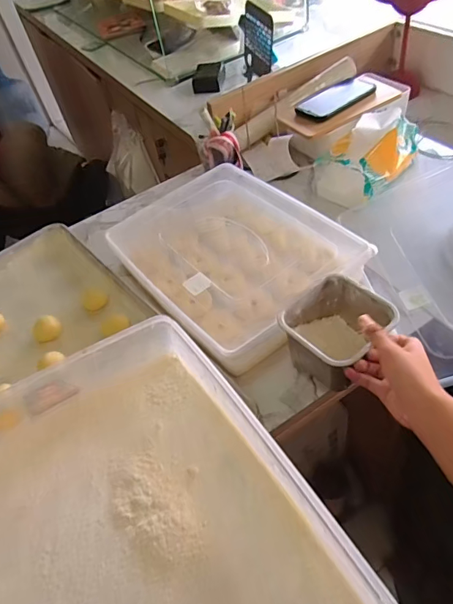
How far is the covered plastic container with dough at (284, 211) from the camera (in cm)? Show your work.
Edge pixels: (200, 346), (341, 225)
True size ~ 30.2 cm
Apparent size = sqrt((341 - 200)**2 + (346 - 225)**2) = 186 px
Focal length ~ 450 px
Distance from the camera = focal length * true size / apparent size = 450 * 30.2 / 186 = 73.1 cm
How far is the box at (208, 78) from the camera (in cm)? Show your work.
Edge pixels: (192, 77), (225, 77)
True size ~ 9.3 cm
Apparent size = 225 - 192 = 33 px
Distance from the camera = focal length * true size / apparent size = 450 * 9.3 / 33 = 126.8 cm
